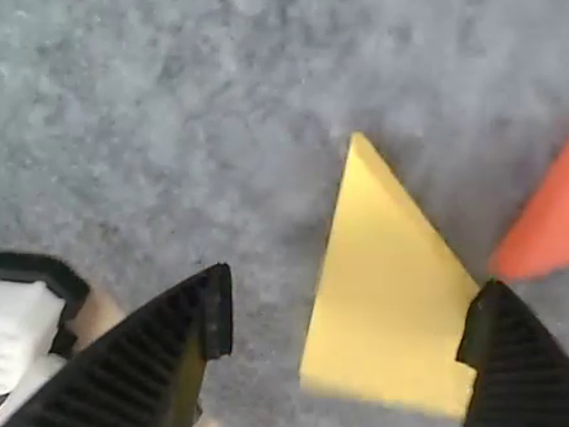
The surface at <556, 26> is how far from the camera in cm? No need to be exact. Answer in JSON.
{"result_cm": 10}
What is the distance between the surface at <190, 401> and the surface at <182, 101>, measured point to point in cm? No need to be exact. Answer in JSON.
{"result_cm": 6}
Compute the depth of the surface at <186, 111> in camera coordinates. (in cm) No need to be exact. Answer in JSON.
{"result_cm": 12}
